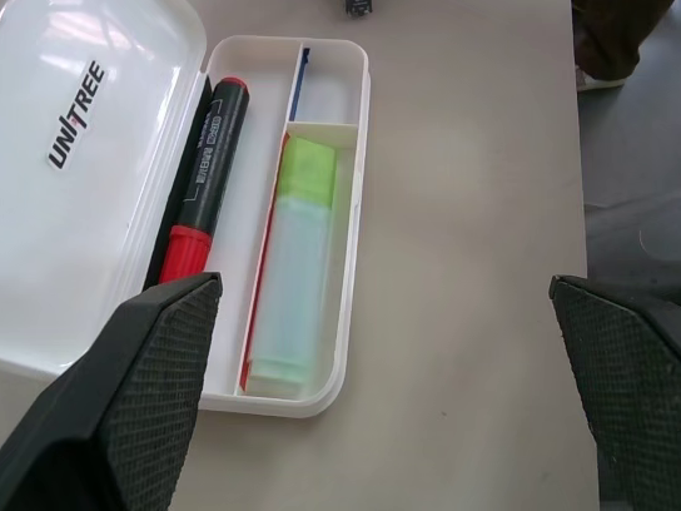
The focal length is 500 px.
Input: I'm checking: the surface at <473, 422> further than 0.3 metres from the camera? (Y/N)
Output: N
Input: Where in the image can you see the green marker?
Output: <296, 263>
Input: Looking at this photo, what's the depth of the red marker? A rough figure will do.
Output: 0.23 metres
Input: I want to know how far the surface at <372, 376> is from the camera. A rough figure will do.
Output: 0.20 metres
